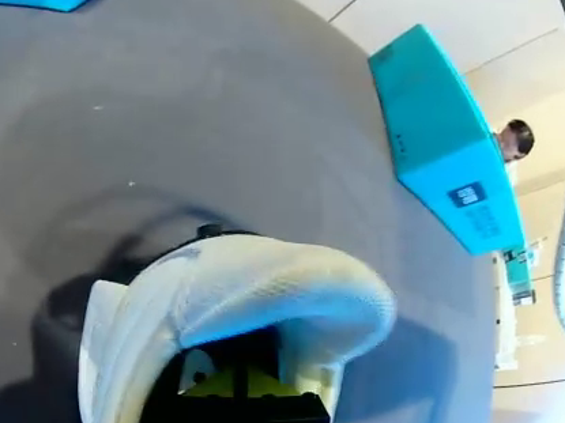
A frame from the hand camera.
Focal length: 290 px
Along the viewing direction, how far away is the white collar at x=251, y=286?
Roughly 5.0cm
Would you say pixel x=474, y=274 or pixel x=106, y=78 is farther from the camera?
Pixel x=474, y=274
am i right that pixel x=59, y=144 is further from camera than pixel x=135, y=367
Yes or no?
Yes
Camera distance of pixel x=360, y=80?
Roughly 41.7cm
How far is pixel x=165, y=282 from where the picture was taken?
Roughly 6.6cm
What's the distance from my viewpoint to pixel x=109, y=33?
Roughly 17.2cm
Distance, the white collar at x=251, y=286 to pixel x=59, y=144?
Roughly 15.5cm
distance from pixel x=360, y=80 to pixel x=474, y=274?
Roughly 46.4cm
